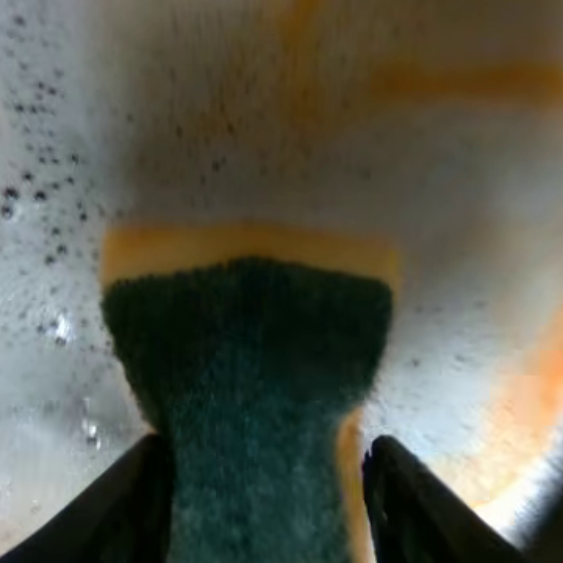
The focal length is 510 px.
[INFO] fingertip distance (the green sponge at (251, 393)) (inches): 0.6
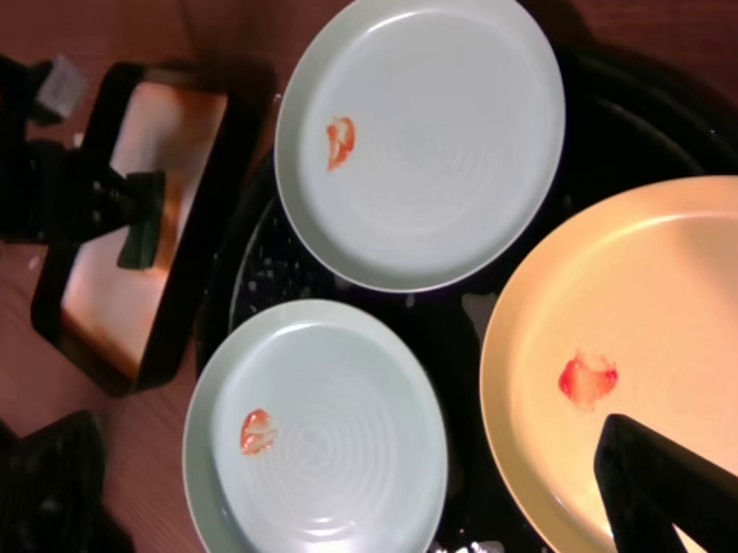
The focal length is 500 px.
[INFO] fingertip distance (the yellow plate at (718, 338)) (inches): 8.0
